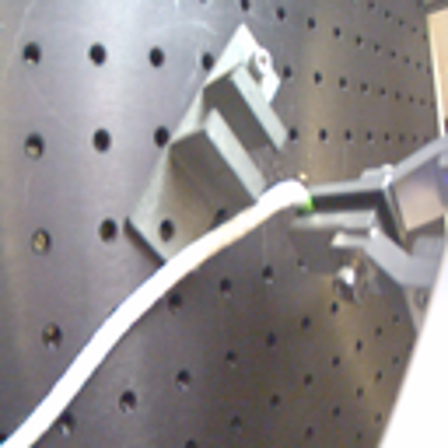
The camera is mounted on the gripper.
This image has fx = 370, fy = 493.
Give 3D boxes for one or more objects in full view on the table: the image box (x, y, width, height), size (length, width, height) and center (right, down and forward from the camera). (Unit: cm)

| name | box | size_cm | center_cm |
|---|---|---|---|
| gray plastic bracket | [130, 24, 157, 235] | [8.3, 3.4, 2.8] | [0.4, -2.4, 13.7] |

